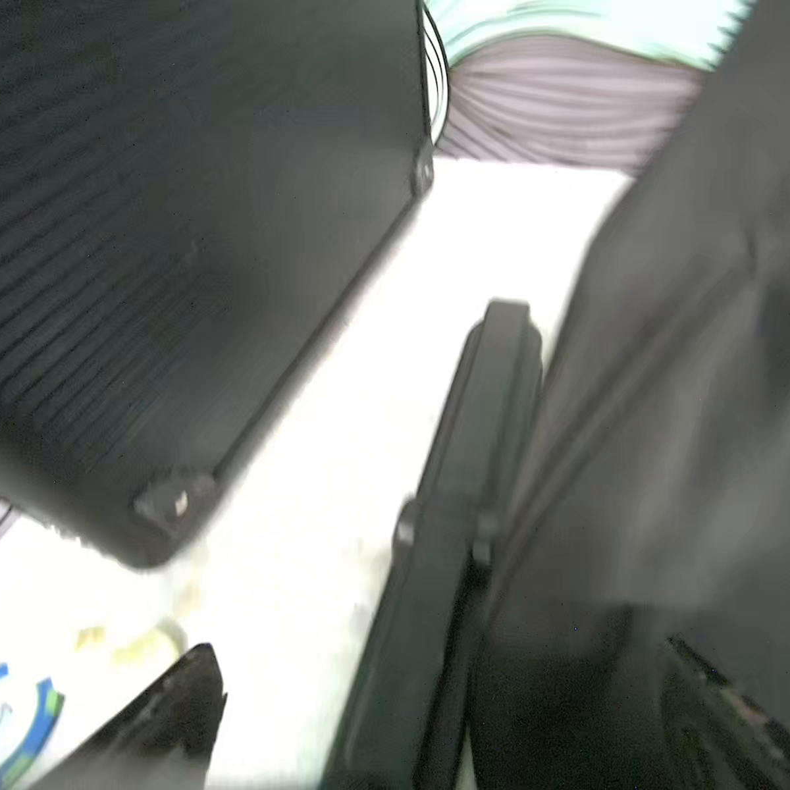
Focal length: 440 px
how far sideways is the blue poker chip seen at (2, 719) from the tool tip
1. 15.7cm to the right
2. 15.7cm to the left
2
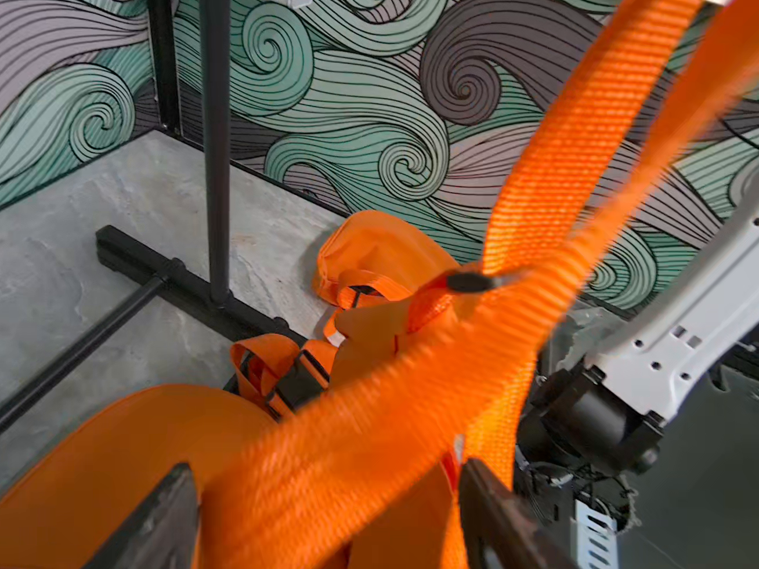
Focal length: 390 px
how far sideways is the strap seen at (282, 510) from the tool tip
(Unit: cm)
1.1cm to the left
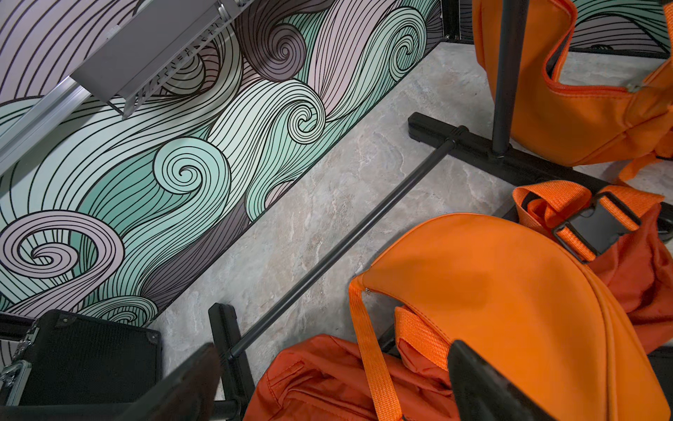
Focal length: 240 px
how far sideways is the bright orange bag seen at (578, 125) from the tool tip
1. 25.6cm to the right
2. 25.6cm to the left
1
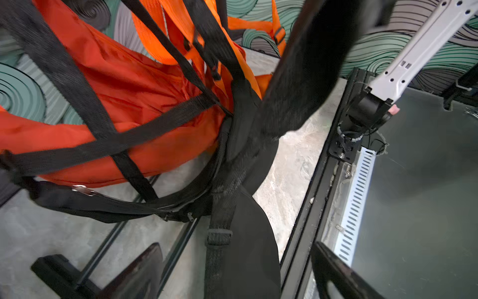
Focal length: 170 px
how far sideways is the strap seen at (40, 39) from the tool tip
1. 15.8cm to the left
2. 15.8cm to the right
1
